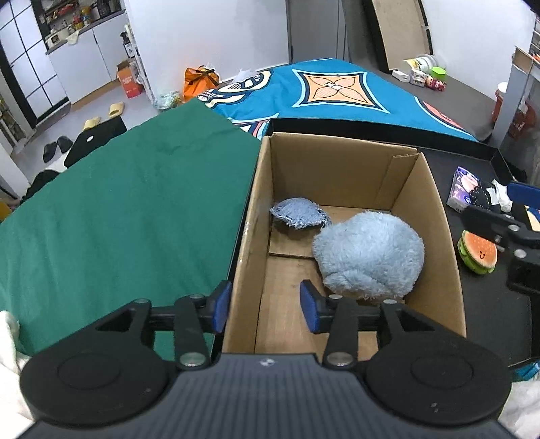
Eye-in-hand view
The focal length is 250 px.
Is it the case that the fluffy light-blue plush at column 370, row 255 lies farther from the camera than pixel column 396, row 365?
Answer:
yes
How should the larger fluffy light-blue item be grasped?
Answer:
It should be gripped gently around its soft body and lifted straight upward.
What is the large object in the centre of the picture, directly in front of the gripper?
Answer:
An open cardboard box.
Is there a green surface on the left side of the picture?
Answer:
Yes, a green surface covers much of the left side of the picture.
